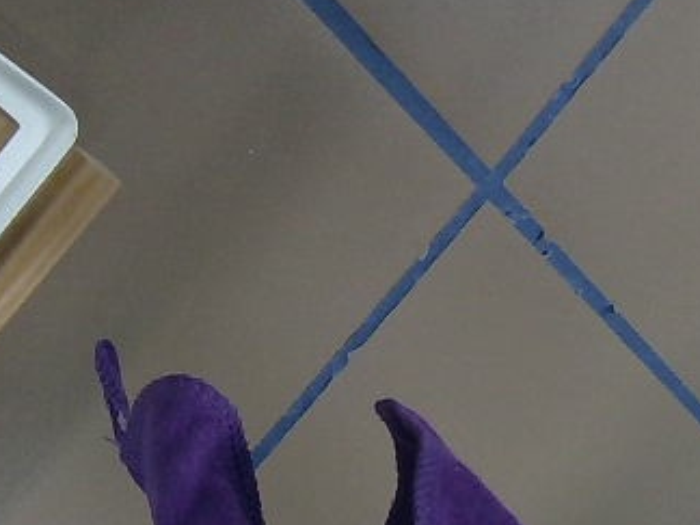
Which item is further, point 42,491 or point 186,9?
point 42,491

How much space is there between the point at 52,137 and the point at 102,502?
17.2 centimetres

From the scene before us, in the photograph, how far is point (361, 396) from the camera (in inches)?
19.61

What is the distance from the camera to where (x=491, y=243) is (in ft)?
1.626

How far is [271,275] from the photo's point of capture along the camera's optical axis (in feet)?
1.446

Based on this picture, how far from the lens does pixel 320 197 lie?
17.18 inches

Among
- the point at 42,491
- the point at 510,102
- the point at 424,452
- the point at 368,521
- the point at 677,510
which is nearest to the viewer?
the point at 424,452

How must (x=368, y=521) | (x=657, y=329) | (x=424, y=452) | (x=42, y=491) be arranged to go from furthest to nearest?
1. (x=657, y=329)
2. (x=368, y=521)
3. (x=42, y=491)
4. (x=424, y=452)

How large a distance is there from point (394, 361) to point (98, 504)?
0.512ft

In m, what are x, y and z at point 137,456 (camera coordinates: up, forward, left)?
(-0.047, 0.241, 0.051)

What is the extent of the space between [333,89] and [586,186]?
0.525 feet

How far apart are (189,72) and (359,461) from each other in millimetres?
227

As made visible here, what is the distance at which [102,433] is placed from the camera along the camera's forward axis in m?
0.433

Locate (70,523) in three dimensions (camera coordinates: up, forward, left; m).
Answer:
(-0.117, 0.444, 0.125)

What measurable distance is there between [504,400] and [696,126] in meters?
0.178

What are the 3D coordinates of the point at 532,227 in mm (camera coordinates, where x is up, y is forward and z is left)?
(17, 505, -92)

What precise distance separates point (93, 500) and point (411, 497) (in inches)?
11.03

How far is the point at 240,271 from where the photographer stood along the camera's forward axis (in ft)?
1.419

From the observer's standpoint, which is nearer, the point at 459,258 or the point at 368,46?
the point at 368,46

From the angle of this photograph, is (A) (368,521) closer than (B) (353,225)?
No

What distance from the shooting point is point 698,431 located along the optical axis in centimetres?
66.0

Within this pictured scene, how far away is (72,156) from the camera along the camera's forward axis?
27.3 centimetres

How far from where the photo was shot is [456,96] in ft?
1.471
